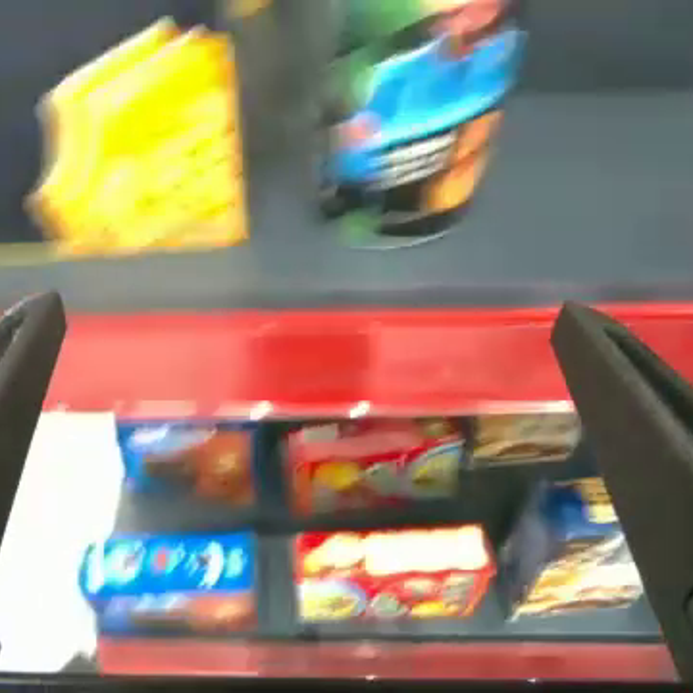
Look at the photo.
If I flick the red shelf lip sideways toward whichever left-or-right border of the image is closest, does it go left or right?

left

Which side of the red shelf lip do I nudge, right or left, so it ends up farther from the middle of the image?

right

